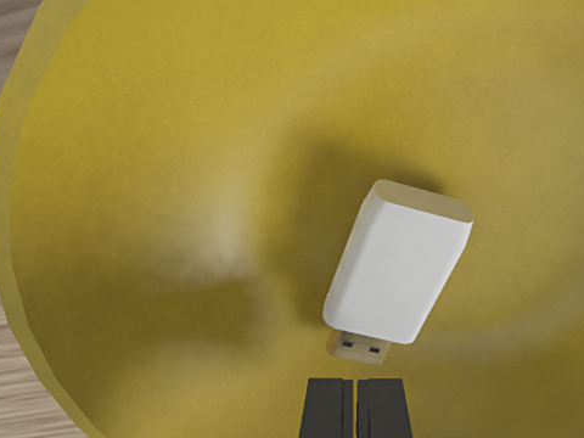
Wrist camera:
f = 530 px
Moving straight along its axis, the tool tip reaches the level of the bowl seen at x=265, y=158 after 2 centimeters.
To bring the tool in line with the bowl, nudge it left.
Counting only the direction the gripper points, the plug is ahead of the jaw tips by 1 centimeter.
